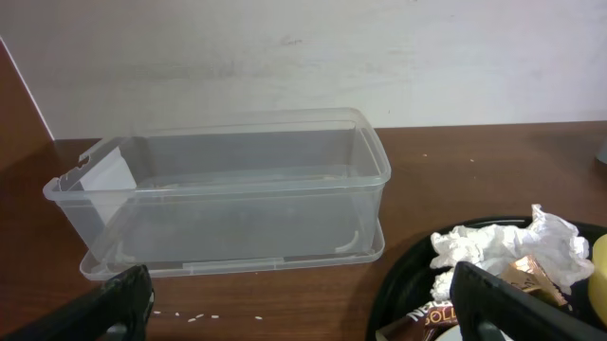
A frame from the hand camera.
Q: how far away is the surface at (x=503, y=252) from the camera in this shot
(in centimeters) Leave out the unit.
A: 29.1
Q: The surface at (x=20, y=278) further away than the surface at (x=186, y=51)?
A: Nope
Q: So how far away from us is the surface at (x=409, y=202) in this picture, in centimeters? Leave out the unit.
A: 40.6
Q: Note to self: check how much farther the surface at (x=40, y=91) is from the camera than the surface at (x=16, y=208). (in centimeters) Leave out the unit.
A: 16.0
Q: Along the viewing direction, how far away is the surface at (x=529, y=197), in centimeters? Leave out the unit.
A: 40.6
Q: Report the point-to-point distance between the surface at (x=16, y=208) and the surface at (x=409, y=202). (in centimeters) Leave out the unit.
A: 54.7
